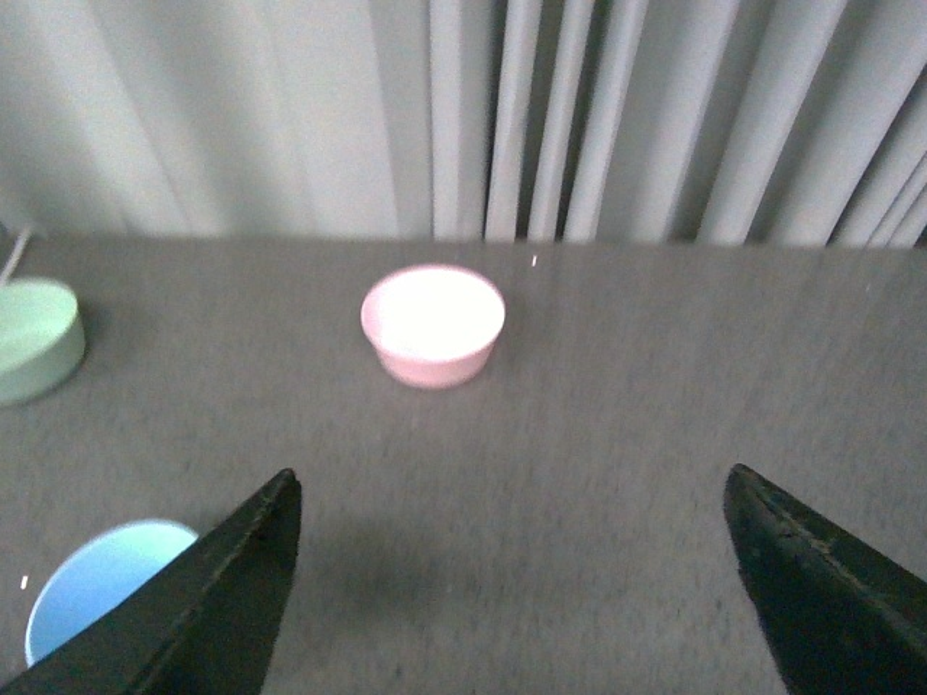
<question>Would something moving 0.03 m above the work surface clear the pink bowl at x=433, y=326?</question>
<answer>no</answer>
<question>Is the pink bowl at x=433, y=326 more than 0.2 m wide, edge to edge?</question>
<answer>no</answer>
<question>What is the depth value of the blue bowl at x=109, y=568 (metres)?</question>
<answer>0.285 m</answer>
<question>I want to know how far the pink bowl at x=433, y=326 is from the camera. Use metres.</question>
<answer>0.528 m</answer>
